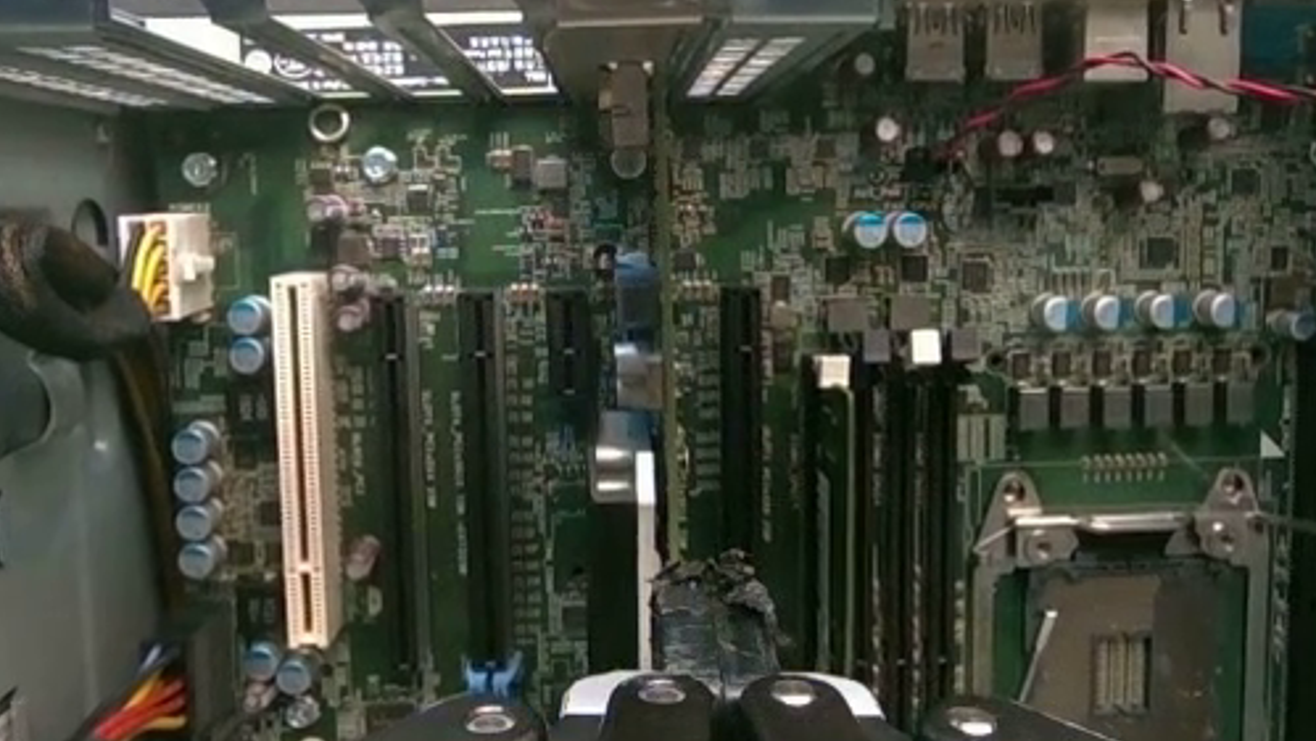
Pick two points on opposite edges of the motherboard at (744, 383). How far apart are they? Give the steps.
Real size ≈ 27.6 cm
Edges: (175, 366), (1290, 401)
Apparent size = √((1290 − 175)² + (401 − 366)²) = 1116 px
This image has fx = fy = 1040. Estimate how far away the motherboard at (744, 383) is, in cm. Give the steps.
Distance from the camera = focal length × real size / apparent size = 1040 × 27.6 / 1116 = 25.7 cm
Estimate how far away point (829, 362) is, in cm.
23.4
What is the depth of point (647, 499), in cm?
18.4
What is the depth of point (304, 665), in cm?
24.8
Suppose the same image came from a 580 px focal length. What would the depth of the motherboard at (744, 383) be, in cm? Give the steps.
Distance from the camera = focal length × real size / apparent size = 580 × 27.6 / 1116 = 14.3 cm
